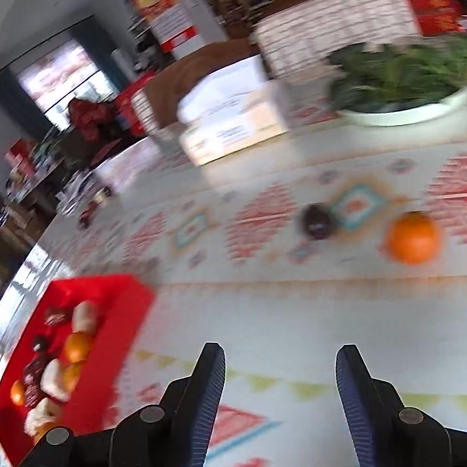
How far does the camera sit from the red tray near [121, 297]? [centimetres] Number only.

26.5

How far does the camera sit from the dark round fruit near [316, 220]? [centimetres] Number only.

22.9

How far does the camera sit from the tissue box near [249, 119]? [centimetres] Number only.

37.8

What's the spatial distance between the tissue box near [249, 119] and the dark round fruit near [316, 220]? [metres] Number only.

0.221

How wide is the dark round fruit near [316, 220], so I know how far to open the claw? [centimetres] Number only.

2.3

